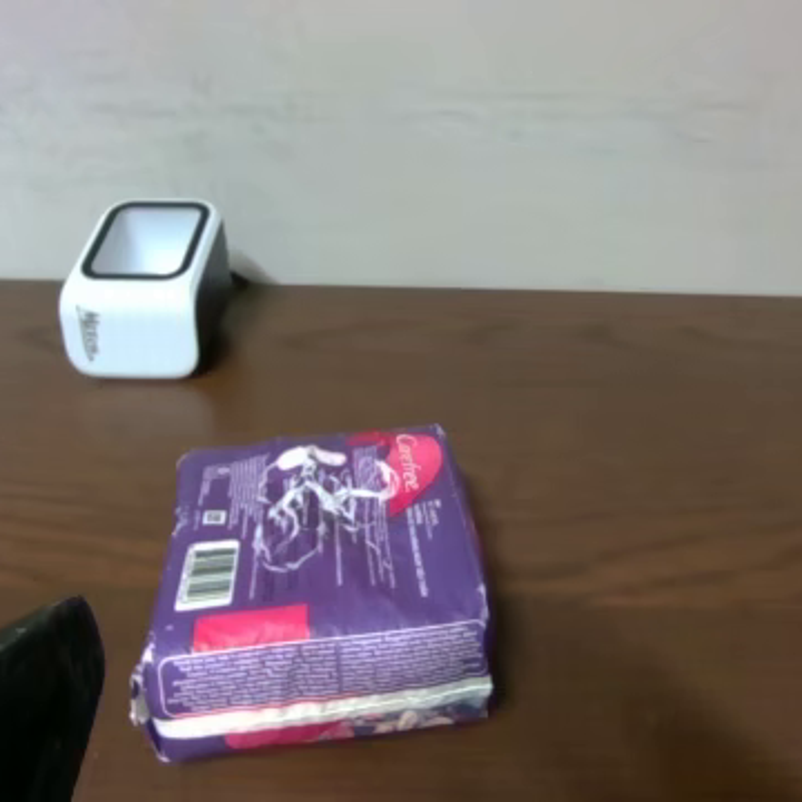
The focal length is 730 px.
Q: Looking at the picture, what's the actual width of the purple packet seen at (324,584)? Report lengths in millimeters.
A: Probably around 107 mm.
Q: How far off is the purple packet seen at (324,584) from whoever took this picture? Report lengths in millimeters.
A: Its depth is about 237 mm.
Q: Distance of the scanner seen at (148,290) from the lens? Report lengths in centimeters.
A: 44 cm, roughly.
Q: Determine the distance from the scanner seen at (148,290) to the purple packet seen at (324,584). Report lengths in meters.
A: Somewhere around 0.28 m.
